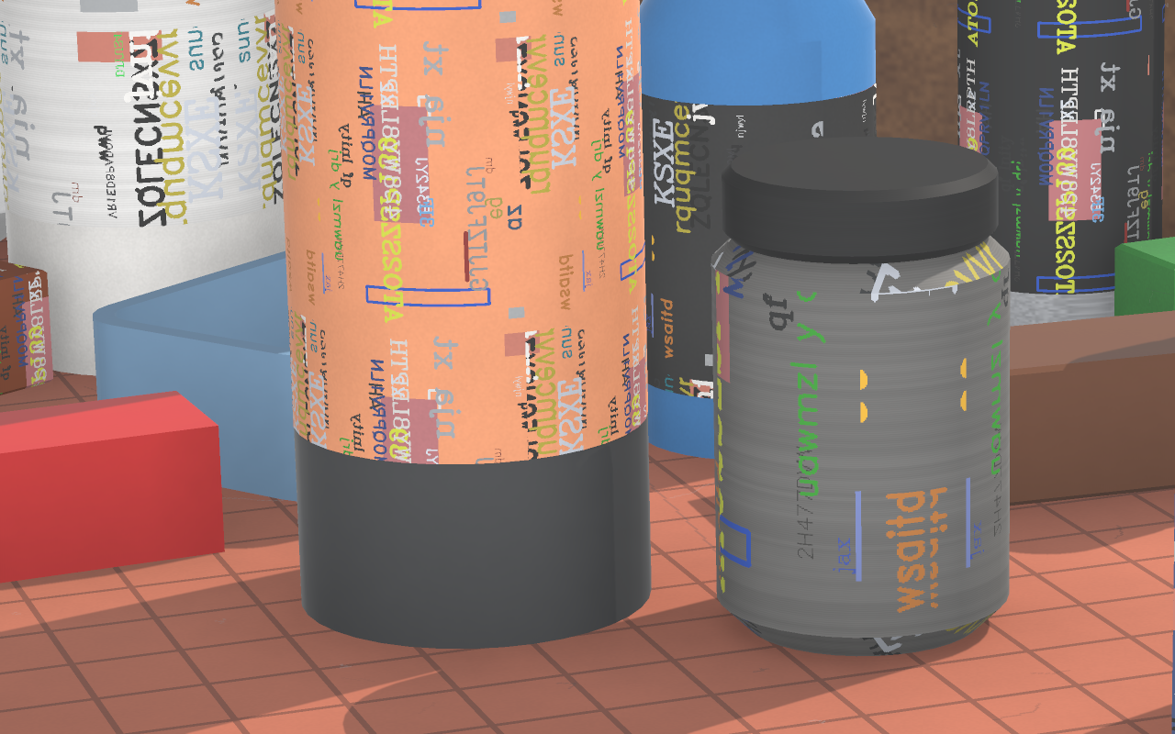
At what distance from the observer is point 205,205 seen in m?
1.07

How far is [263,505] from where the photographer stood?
962mm

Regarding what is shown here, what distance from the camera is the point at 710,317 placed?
38.63 inches

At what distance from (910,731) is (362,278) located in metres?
0.15

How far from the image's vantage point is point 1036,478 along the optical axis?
946mm

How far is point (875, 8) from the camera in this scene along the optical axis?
3.833 feet

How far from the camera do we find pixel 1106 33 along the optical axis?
1.06 metres

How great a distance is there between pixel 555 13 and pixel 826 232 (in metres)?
0.07

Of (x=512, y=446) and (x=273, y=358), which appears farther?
(x=273, y=358)

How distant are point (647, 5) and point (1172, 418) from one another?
0.521 feet

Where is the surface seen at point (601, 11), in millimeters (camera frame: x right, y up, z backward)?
(3, 72, -838)

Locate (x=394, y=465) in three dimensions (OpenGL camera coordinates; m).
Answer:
(-0.040, -0.020, -0.851)

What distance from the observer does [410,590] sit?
2.810ft

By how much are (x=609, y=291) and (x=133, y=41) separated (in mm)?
244

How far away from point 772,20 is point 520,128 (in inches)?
5.79

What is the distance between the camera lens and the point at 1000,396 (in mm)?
844

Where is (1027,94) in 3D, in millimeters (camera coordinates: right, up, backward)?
(114, 70, -1066)

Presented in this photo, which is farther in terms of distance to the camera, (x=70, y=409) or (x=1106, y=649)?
(x=70, y=409)

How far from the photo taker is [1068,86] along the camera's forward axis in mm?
1063

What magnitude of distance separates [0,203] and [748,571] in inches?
18.60
